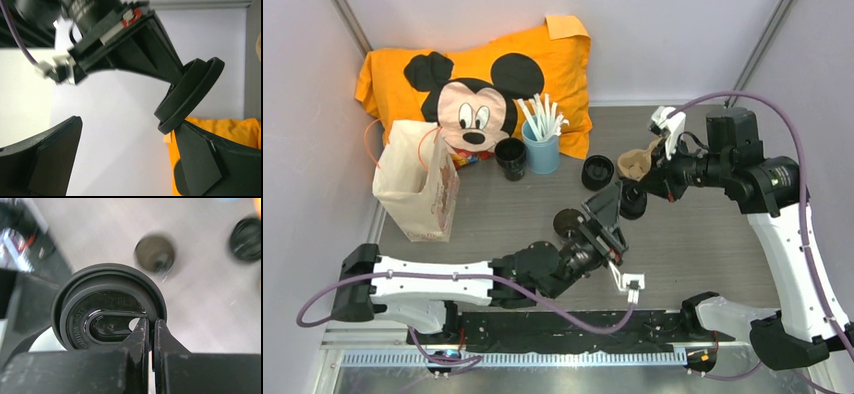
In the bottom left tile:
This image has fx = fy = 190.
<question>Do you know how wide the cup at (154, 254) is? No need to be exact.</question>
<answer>~0.09m</answer>
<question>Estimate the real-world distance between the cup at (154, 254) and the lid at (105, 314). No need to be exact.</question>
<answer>~0.26m</answer>
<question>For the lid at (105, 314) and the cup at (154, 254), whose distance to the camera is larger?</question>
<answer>the cup</answer>
